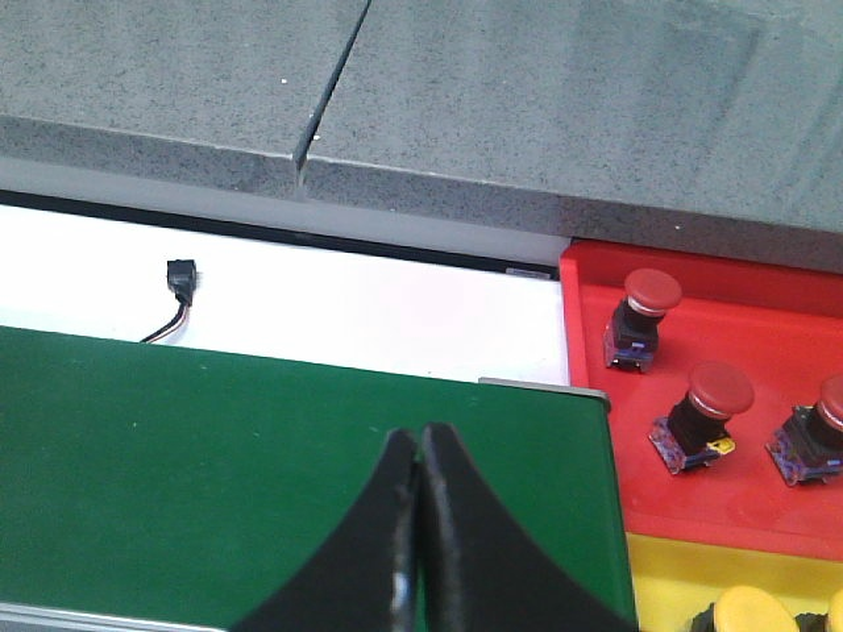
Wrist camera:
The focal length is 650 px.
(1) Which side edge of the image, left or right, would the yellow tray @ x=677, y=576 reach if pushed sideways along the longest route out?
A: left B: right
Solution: A
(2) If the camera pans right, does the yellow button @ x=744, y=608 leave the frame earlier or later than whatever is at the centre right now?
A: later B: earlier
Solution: A
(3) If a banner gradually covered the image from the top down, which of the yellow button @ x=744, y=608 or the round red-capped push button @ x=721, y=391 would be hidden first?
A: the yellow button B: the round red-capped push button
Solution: B
